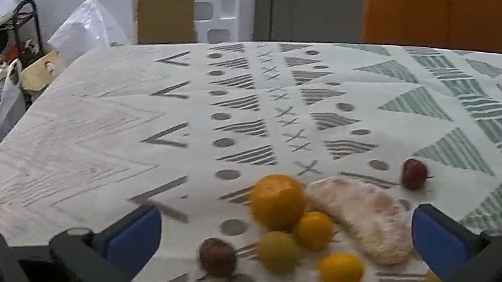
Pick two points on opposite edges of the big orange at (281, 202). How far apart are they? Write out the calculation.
True span ≈ 3.9 cm
Edge pixels: (249, 202), (306, 202)
Span in the image = 306 − 249 = 57 px
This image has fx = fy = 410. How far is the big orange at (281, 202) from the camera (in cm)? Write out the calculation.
Depth = focal length × true span / span in the image = 410 × 3.9 / 57 = 28.1 cm
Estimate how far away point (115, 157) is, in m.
0.33
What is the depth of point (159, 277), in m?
0.24
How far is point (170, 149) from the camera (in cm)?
34.6
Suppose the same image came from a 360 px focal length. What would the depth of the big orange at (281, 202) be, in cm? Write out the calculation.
Depth = focal length × true span / span in the image = 360 × 3.9 / 57 = 24.6 cm
